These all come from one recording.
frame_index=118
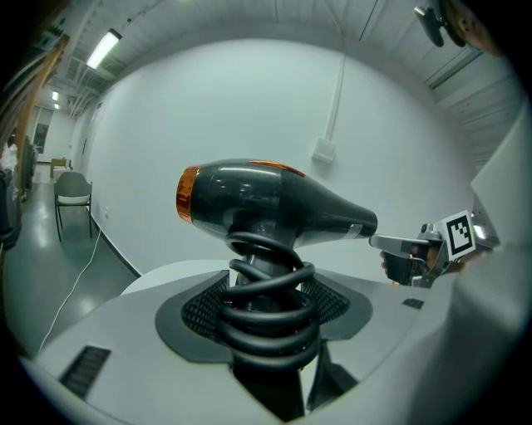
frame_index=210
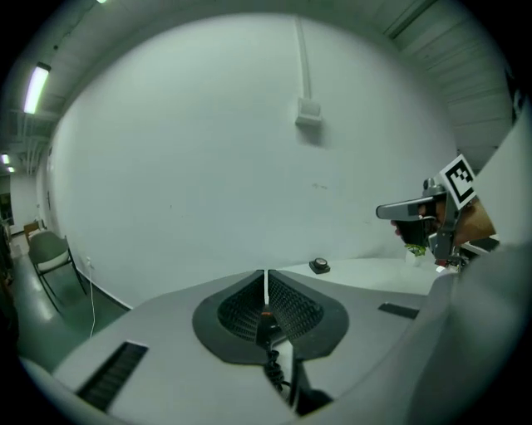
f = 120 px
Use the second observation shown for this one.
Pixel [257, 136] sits 40.0 centimetres from the camera.
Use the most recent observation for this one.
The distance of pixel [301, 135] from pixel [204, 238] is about 53.6 centimetres.
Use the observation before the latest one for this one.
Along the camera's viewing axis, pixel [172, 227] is 64.8 centimetres out.
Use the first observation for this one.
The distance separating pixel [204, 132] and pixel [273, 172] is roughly 69.4 centimetres.
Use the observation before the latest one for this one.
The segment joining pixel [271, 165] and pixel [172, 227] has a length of 80.1 centimetres.
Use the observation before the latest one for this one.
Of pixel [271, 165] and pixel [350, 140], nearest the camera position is pixel [271, 165].
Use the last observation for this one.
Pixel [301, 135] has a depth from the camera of 40.4 centimetres.
